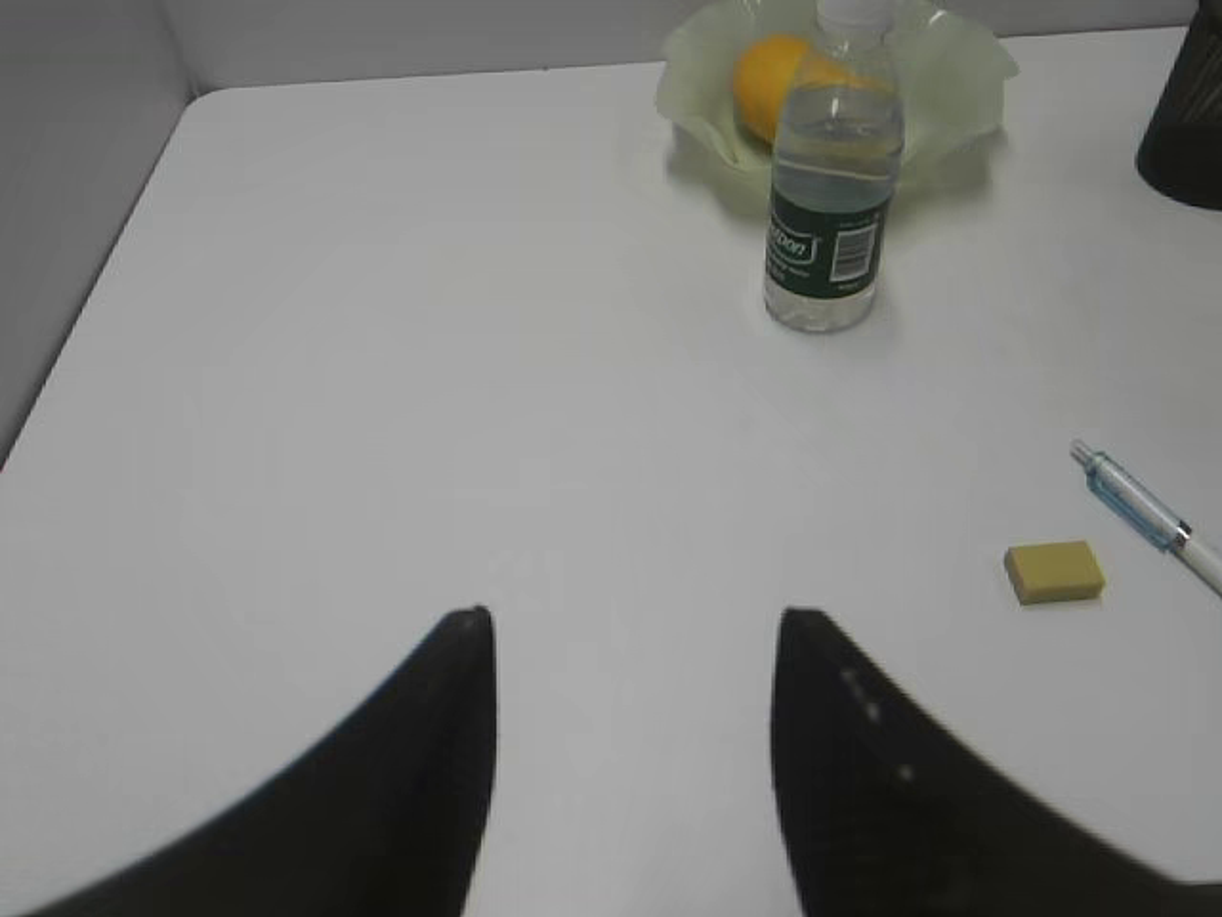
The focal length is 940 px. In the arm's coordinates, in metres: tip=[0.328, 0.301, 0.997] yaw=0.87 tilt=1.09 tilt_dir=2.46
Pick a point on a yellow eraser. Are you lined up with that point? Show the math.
Yellow eraser: pixel (1058, 572)
Spot straight below the gripper: below the picture
Gap right in the picture ≈ 0.169 m
Gap up in the picture ≈ 0.157 m
Picture right, in the arm's axes = (cos(yaw), sin(yaw)) = (cos(0.87), sin(0.87)) = (0.645, 0.764)
Picture up, in the arm's axes = (-sin(yaw), cos(yaw)) = (-0.764, 0.645)
Move = gap right × picture right + gap up × picture up = 0.169 × (0.645, 0.764) + 0.157 × (-0.764, 0.645) = (-0.011, 0.230) m
Goal = tip + move = (0.328, 0.301) + (-0.011, 0.230) = (0.317, 0.531) m
Distance to move = √((-0.011)² + 0.230²) = 0.230 m
Lined up (within 0.02 m)? 0.230 ≥ 0.02, so no
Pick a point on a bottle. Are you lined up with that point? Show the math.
Bottle: pixel (837, 148)
Spot straight below the gripper: below the picture
Gap right in the picture ≈ 0.090 m
Gap up in the picture ≈ 0.318 m
Picture right, in the arm's axes = (cos(yaw), sin(yaw)) = (cos(0.87), sin(0.87)) = (0.645, 0.764)
Picture up, in the arm's axes = (-sin(yaw), cos(yaw)) = (-0.764, 0.645)
Move = gap right × picture right + gap up × picture up = 0.090 × (0.645, 0.764) + 0.318 × (-0.764, 0.645) = (-0.185, 0.274) m
Goal = tip + move = (0.328, 0.301) + (-0.185, 0.274) = (0.143, 0.575) m
Distance to move = √((-0.185)² + 0.274²) = 0.331 m
Lined up (within 0.02 m)? 0.331 ≥ 0.02, so no
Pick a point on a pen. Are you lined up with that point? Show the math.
Pen: pixel (1114, 486)
Spot straight below the gripper: below the picture
Gap right in the picture ≈ 0.207 m
Gap up in the picture ≈ 0.202 m
Picture right, in the arm's axes = (cos(yaw), sin(yaw)) = (cos(0.87), sin(0.87)) = (0.645, 0.764)
Picture up, in the arm's axes = (-sin(yaw), cos(yaw)) = (-0.764, 0.645)
Move = gap right × picture right + gap up × picture up = 0.207 × (0.645, 0.764) + 0.202 × (-0.764, 0.645) = (-0.021, 0.288) m
Goal = tip + move = (0.328, 0.301) + (-0.021, 0.288) = (0.307, 0.589) m
Distance to move = √((-0.021)² + 0.288²) = 0.289 m
Lined up (within 0.02 m)? 0.289 ≥ 0.02, so no
